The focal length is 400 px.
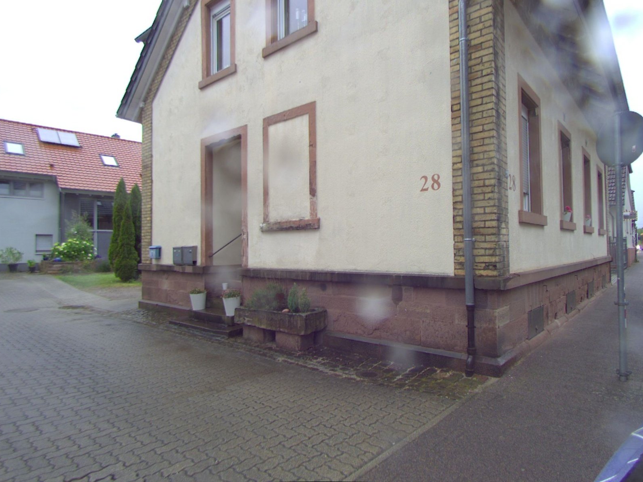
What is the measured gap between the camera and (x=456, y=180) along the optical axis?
499 cm

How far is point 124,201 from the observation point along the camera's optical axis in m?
17.7

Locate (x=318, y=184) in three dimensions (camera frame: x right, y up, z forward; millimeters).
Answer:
(-57, 903, 6594)

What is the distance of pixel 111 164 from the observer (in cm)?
3235

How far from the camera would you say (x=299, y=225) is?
6.77 m

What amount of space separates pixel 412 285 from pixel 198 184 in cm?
567

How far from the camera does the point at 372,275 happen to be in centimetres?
575

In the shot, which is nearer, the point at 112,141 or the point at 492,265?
the point at 492,265

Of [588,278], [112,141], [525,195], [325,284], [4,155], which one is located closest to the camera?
[525,195]

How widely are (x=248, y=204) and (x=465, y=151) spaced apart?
4.37 m

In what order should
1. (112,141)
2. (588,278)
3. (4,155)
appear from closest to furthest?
(588,278) → (4,155) → (112,141)

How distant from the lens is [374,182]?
5.87 metres

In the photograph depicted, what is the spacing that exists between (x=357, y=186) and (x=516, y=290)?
103 inches

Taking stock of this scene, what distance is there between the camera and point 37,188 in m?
27.4

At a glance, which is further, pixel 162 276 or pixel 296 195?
pixel 162 276

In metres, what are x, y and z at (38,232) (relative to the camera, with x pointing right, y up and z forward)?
(-17.48, 0.51, 24.79)

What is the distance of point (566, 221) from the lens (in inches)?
299

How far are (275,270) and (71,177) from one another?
2409 cm

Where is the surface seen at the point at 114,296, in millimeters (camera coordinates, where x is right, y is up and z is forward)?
(-6986, -1803, 13555)

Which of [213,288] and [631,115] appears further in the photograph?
[213,288]

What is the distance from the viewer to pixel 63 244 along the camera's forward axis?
21.7 m

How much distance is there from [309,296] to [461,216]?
286 cm

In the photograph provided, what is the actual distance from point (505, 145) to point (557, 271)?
2.90 metres
